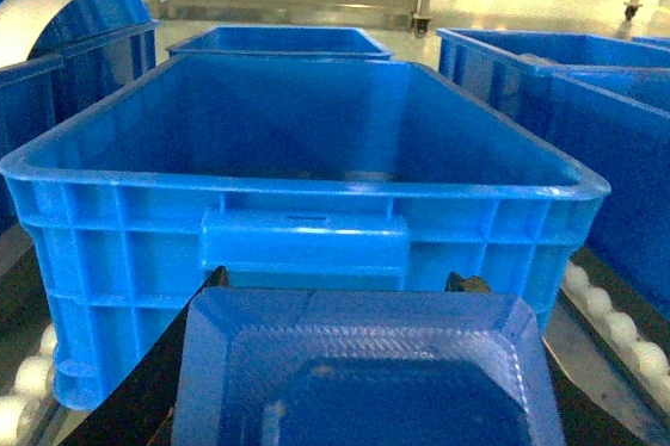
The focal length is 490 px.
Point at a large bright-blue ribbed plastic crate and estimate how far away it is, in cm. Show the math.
Position in the image: (294, 372)
Endpoints: (182, 372), (547, 372)
Apparent size = 547 - 182 = 365 px
Real size ≈ 4.6 cm
Distance = focal length · real size / apparent size = 490 · 4.6 / 365 = 6.2 cm
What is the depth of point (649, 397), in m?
0.352
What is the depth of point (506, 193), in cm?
23.3
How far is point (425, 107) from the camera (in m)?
0.548
